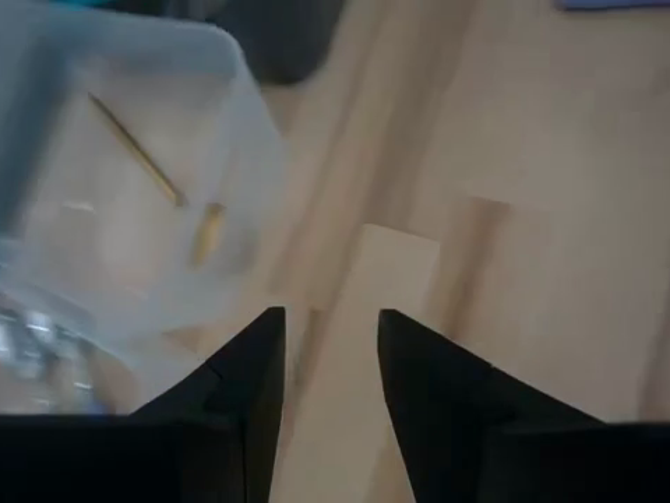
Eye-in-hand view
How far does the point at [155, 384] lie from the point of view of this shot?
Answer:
Roughly 24.3 centimetres.
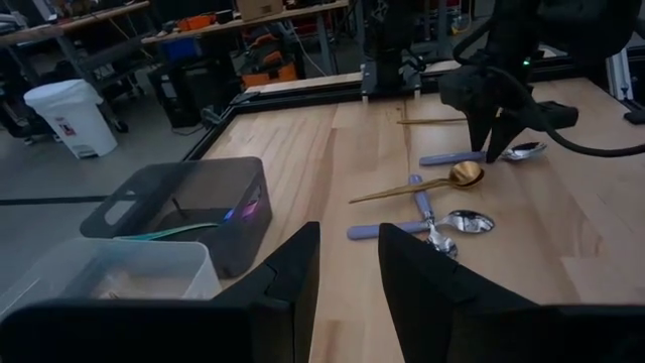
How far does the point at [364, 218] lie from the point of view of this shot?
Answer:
Roughly 41.4 centimetres.
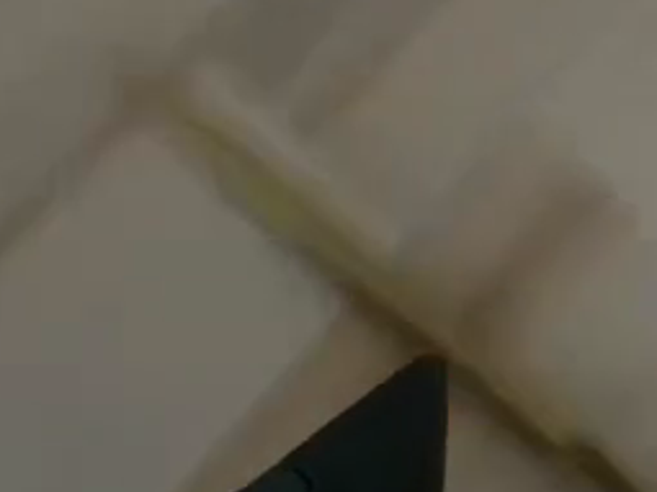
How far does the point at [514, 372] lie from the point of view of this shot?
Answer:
Roughly 12.3 centimetres.
